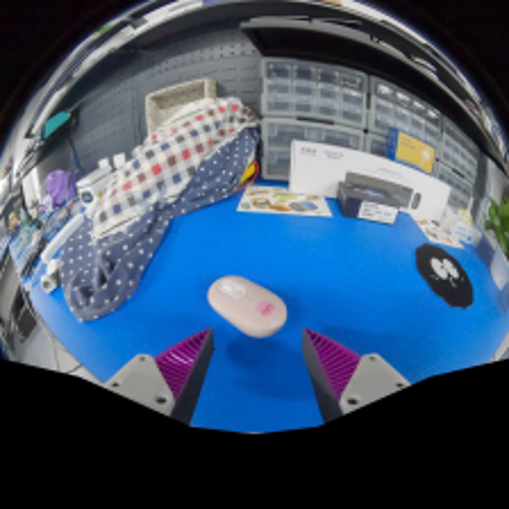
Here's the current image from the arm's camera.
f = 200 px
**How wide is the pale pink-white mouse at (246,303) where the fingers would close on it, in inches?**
~2.2in.

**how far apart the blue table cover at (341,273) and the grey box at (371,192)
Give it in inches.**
~10.6in.

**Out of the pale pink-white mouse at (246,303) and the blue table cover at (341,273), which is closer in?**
The pale pink-white mouse.

